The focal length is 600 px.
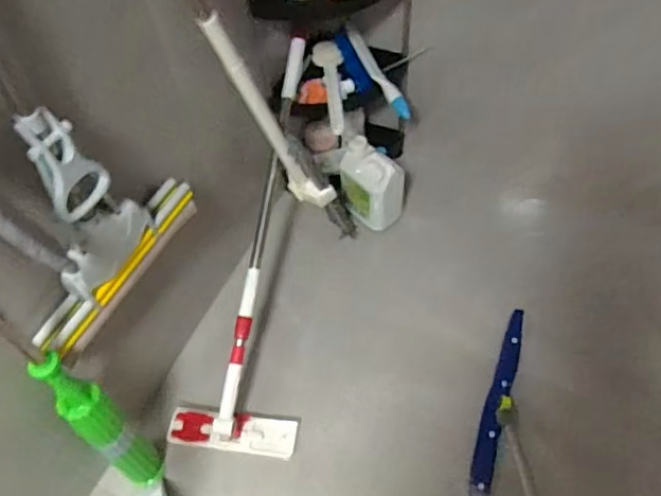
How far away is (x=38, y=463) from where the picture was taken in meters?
1.17

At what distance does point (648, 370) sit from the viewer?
1486 millimetres

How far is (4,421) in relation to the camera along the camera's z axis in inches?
42.82

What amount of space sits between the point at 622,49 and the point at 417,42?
529mm

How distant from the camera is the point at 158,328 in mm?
1361

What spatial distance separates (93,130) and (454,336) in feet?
3.06

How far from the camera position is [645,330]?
4.977 ft

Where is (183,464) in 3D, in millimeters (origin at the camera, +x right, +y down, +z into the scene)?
(-321, 475, 1307)

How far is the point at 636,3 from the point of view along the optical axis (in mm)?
1373

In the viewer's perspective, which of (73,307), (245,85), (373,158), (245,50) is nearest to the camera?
(73,307)

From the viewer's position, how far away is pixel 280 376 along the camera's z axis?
4.814 ft

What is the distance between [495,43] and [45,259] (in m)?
1.28

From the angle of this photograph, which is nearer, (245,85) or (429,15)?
(245,85)

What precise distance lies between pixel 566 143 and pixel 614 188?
0.17 meters

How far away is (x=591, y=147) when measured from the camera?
1.54m

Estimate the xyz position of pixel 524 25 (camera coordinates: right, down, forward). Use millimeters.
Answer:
(503, -574, 1543)

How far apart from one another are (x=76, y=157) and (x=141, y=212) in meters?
0.20

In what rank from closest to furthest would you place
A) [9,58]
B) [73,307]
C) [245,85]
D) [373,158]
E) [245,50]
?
[9,58] < [73,307] < [245,85] < [245,50] < [373,158]

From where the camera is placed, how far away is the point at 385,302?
1.53 m

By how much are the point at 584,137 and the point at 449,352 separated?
664 mm

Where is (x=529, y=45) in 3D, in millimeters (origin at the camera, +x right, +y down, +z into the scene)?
(517, -528, 1554)

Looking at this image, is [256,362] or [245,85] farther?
[256,362]

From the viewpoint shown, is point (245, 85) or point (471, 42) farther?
point (471, 42)
